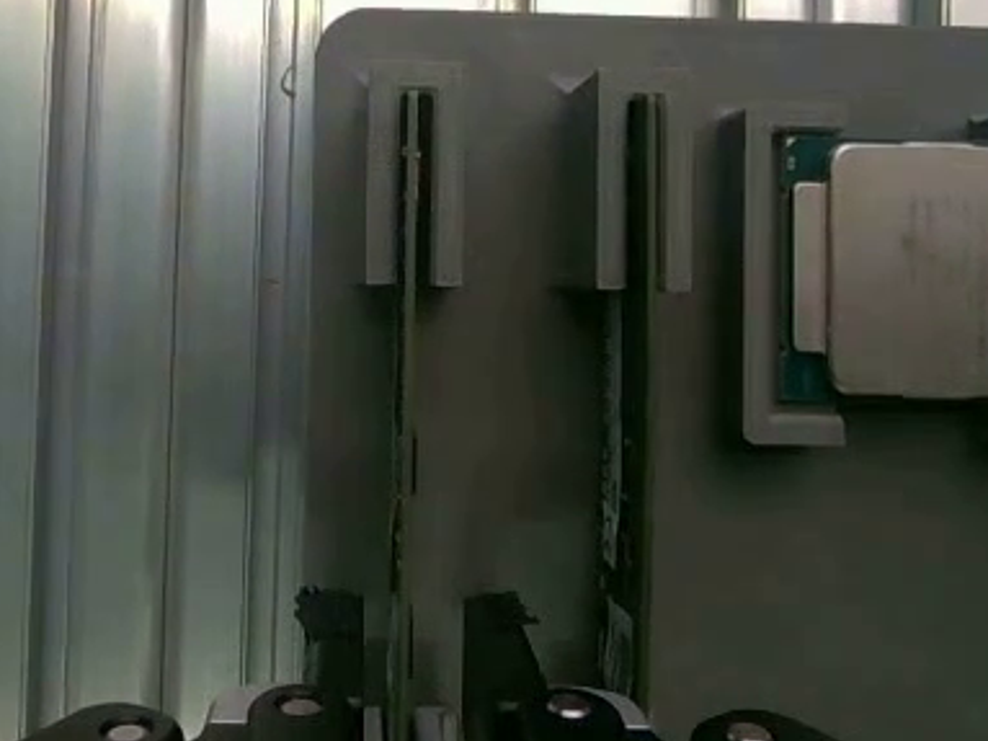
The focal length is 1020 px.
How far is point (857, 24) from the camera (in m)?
0.186
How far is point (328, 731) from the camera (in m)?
0.101
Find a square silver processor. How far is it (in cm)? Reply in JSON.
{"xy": [937, 225], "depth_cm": 16.9}
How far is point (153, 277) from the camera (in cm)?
18.8
